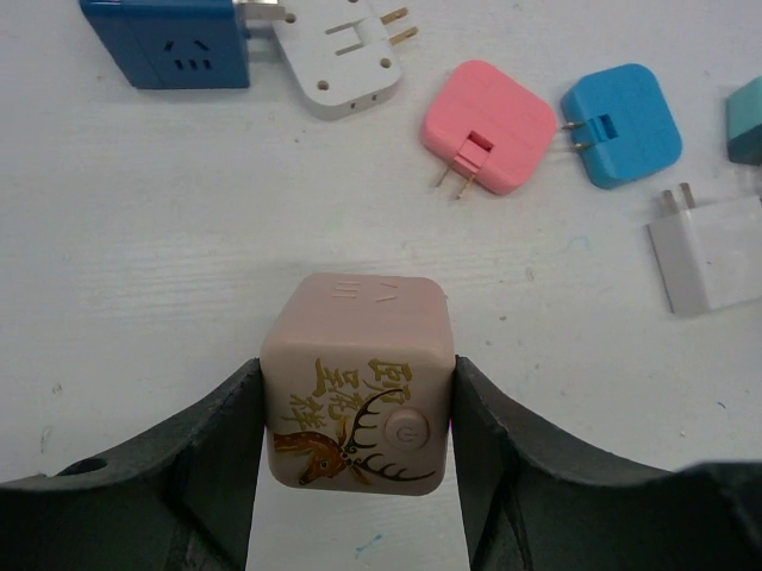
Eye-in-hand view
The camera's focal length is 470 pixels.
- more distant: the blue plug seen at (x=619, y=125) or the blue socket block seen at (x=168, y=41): The blue plug.
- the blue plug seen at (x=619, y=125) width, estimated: 6.0cm.
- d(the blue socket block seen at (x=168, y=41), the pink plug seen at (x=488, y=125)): 15.7cm.
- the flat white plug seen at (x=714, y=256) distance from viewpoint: 24.3cm.
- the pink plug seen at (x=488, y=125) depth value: 24.5cm.
